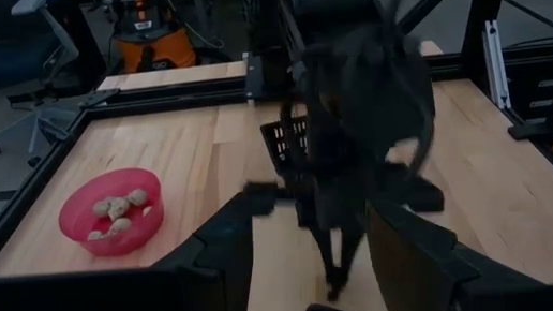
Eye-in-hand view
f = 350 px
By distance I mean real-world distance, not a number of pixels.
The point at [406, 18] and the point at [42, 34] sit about 218.8 cm from each other.
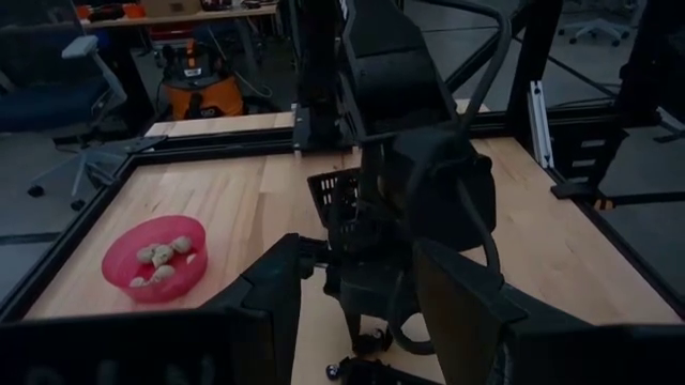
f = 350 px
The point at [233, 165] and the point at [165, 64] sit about 228.6 cm from each other.
